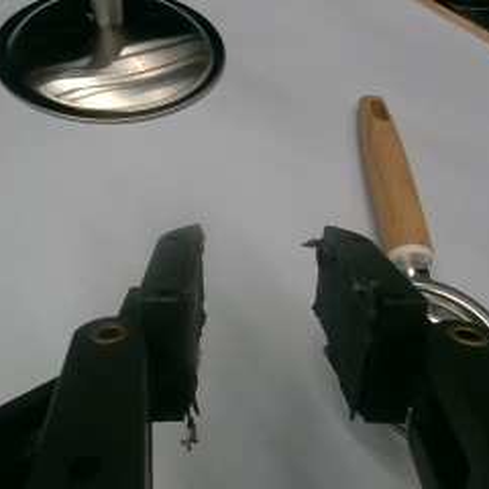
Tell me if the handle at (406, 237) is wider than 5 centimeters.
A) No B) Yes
A

